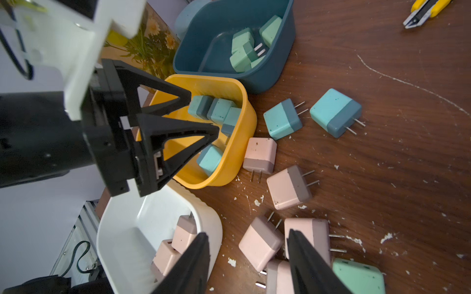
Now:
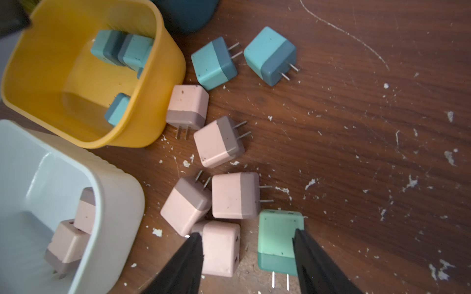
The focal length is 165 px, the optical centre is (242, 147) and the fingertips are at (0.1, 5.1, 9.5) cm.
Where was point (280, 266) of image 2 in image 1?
out of view
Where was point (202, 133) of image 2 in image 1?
[274, 179]
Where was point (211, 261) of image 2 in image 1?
out of view
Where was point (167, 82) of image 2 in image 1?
[246, 136]
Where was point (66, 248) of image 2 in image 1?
[165, 263]
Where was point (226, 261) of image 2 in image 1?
out of view
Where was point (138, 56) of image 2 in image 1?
[222, 115]
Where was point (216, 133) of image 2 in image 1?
[287, 181]
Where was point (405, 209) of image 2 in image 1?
out of view
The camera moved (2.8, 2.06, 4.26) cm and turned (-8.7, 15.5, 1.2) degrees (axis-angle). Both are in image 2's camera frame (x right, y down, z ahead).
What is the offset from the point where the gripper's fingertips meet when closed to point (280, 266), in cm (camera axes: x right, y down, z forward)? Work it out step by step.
Match in image 1: out of view, so can't triangulate
Depth by eye ≈ 14.7 cm
Right of the camera ≈ 3.4 cm
Down from the camera ≈ 9.9 cm
From the fingertips = (right, down, depth) − fingertips = (3.4, 9.9, 14.7) − (0.1, 5.1, 9.5) = (3.3, 4.8, 5.2) cm
Between the fingers? no
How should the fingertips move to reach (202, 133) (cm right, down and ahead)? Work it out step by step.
Match in image 1: (274, 179)
Lens distortion: small
With the camera's turn undone = (274, 179) rotated by (8.7, -15.5, -1.2) degrees = (229, 153)
Disparity in x = 229 − 202 = 27 px
Pixels from centre = 229 − 242 = -13 px
Depth = (focal length × move right − pixels from centre × move ahead) ÷ disparity = (165 × 2.8 − (-13) × 4.26) ÷ 27 = (462 − (-55.38)) ÷ 27 = 517.38 ÷ 27 = 19.2 cm
Right of the camera = (x − centre x) × depth ÷ focal length = (202 − 242) × 19.2 ÷ 165 = -4.7 cm
Down from the camera = (y − centre y) × depth ÷ focal length = (133 − 147) × 19.2 ÷ 165 = -1.6 cm
From the fingertips = (right, down, depth) − fingertips = (-4.7, -1.6, 19.2) − (0.1, 5.1, 9.5) = (-4.8, -6.7, 9.7) cm
Between the fingers? no
